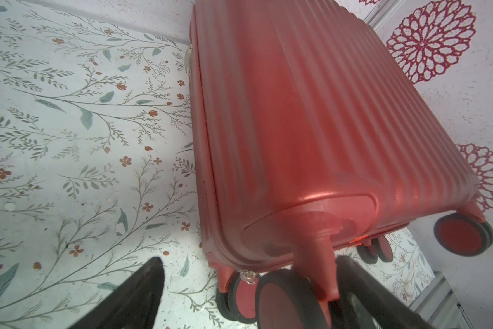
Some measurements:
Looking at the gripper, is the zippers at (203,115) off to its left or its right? Left
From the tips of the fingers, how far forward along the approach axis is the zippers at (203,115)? 155 mm
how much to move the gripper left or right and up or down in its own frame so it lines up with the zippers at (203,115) Left 61 mm, then up 33 mm
